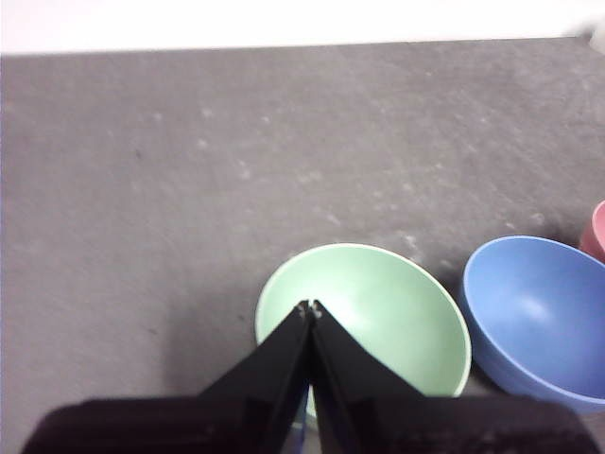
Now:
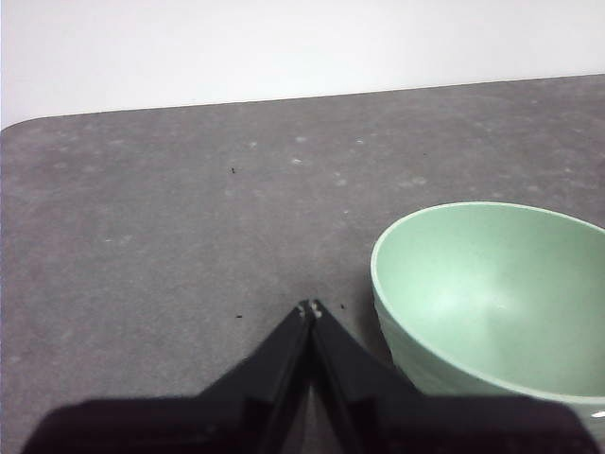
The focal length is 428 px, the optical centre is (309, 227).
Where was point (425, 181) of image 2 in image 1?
[321, 175]
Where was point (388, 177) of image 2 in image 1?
[288, 169]
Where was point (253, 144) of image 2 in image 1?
[158, 117]
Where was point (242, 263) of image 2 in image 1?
[153, 273]
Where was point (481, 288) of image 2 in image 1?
[347, 305]
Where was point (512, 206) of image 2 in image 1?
[372, 249]
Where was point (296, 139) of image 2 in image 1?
[202, 112]
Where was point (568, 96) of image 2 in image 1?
[459, 68]
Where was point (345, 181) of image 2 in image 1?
[249, 172]
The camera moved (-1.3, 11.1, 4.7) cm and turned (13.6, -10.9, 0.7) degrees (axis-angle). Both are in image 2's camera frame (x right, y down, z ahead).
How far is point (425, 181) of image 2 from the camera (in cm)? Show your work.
Same point in image 1: (321, 175)
Lens distortion: small
Without the rotation = (321, 175) rotated by (-13.6, 10.9, -0.7) degrees = (404, 277)
Parallax in y = 277 - 181 = 96 px
Pixels from centre = 277 - 227 = 50 px
Depth = (focal length * move down - pixels from centre * move ahead) / parallax = (428 * 11.1 - 50 * 4.7) / 96 = (4750.8 - 235) / 96 = 4515.8 / 96 = 47.0 cm
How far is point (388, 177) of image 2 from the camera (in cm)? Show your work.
Same point in image 1: (288, 169)
Lens distortion: small
Without the rotation = (288, 169) rotated by (-13.6, 10.9, -0.7) degrees = (370, 271)
Parallax in y = 271 - 177 = 94 px
Pixels from centre = 271 - 227 = 44 px
Depth = (focal length * move down - pixels from centre * move ahead) / parallax = (428 * 11.1 - 44 * 4.7) / 94 = (4750.8 - 206.8) / 94 = 4544 / 94 = 48.3 cm
